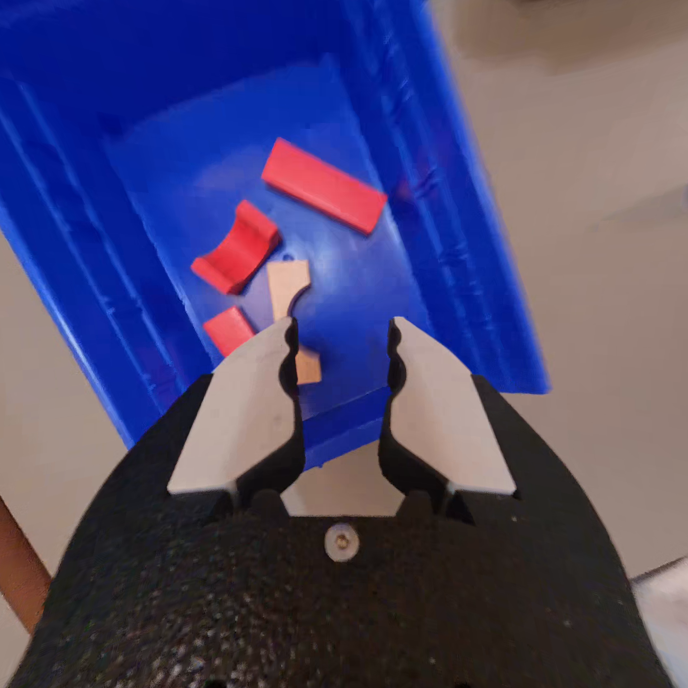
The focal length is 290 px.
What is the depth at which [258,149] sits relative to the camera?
8.78 inches

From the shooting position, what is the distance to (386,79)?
17.2 centimetres

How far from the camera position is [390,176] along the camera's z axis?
213 millimetres

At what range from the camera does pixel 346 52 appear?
0.196 m

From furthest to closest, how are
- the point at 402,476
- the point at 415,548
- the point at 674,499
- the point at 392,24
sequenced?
the point at 674,499 > the point at 392,24 > the point at 402,476 > the point at 415,548

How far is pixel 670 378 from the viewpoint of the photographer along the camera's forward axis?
0.282 meters

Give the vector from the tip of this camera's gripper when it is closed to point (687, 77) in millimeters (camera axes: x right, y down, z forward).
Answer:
(295, -218, 105)

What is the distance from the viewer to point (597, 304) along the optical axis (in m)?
0.266

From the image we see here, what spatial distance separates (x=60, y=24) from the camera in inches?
5.74

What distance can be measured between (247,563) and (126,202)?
10.14 inches

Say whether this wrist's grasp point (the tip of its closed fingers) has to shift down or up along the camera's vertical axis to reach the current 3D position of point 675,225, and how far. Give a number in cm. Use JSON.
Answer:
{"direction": "up", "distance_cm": 9.8}

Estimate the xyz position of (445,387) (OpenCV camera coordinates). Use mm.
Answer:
(30, 13, 86)

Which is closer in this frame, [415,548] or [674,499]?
[415,548]

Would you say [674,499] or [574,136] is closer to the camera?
[574,136]

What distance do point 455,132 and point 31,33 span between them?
0.218 meters

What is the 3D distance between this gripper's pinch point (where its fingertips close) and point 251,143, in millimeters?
178

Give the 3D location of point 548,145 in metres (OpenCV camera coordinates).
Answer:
(0.174, -0.168, 0.245)

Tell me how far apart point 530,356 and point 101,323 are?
0.229m

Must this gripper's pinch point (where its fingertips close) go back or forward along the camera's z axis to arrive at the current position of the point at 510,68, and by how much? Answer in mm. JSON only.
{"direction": "forward", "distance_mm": 92}

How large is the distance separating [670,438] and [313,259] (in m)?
0.394

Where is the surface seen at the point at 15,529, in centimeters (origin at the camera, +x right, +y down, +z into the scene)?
(-28.0, 15.7, 24.5)

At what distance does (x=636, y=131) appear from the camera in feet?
0.820

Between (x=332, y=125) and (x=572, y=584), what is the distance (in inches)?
11.03

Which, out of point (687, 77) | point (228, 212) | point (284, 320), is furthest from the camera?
point (687, 77)

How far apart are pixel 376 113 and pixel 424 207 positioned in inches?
2.84

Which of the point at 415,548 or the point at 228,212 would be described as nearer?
the point at 415,548

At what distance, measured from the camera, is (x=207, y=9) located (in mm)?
165
